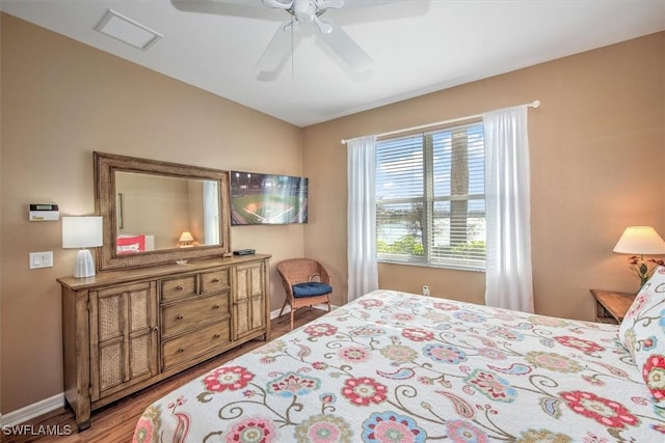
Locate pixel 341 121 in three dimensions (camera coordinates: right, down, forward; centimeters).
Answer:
(12, -141, 385)

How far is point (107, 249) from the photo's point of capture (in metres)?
2.25

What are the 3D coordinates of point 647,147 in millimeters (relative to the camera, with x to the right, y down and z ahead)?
(2543, -595, 2203)

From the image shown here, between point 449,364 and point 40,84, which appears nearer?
point 449,364

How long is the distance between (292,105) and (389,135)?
128cm

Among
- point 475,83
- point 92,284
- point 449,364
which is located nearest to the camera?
point 449,364

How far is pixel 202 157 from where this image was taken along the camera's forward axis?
297 centimetres

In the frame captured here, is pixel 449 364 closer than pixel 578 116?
Yes

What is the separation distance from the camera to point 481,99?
2863mm

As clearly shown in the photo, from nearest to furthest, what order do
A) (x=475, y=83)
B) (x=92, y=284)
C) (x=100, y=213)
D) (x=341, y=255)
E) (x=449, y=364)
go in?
(x=449, y=364), (x=92, y=284), (x=100, y=213), (x=475, y=83), (x=341, y=255)

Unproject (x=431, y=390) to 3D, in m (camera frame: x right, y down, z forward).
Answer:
(0.37, 0.64, 1.02)

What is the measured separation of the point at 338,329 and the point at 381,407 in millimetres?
682

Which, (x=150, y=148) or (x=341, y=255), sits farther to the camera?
(x=341, y=255)

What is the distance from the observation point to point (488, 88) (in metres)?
2.82

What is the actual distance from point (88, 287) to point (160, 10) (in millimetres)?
1934

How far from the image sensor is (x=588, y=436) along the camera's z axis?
0.79 meters

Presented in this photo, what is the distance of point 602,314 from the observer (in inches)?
91.0

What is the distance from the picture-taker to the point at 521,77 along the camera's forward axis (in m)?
2.67

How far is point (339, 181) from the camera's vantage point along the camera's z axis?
12.7 ft

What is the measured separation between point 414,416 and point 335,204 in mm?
3159

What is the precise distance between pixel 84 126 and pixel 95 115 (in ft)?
0.40

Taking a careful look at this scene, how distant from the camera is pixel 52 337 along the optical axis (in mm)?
2012

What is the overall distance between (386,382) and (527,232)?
2288 mm
